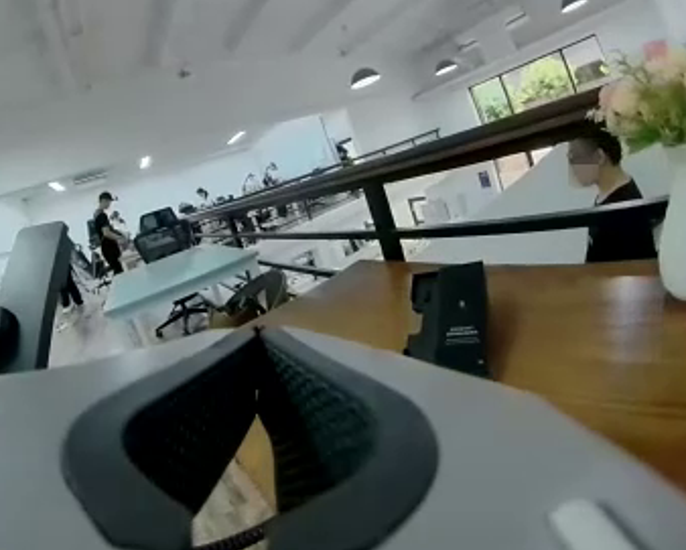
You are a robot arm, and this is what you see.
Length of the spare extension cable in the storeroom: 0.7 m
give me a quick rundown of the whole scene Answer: It's a tilted view of a bright, open indoor space with white walls, hanging lamps and a dark railing running across it. A wooden surface up front holds a black object and a white vase of flowers, with dark gripper-like parts at the bottom of the frame. Further back there are light tables, office chairs and a few people, plus someone in a dark top on the right.
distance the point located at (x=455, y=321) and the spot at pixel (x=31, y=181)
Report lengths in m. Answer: I'd say 5.66 m.
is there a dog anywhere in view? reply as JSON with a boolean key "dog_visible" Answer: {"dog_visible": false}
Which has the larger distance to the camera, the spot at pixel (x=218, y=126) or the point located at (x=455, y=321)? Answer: Looks like the spot at pixel (x=218, y=126).
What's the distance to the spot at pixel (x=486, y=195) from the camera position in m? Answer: Roughly 7.70 m.
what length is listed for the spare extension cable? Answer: The spare extension cable is listed as 0.7 m long.
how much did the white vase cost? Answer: Can't tell from the photo.
